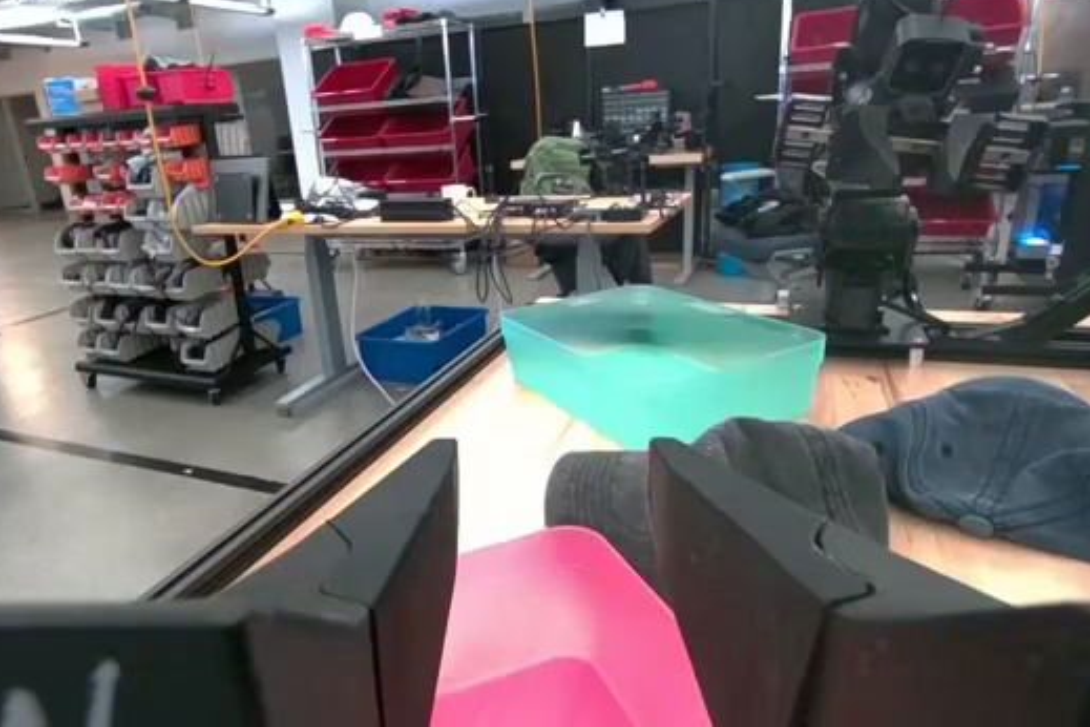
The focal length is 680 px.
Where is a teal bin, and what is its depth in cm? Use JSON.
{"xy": [658, 360], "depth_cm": 71.6}
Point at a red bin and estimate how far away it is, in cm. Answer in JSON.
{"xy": [563, 622], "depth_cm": 33.3}
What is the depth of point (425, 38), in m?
4.600
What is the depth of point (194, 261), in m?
2.929
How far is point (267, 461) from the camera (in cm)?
251.4
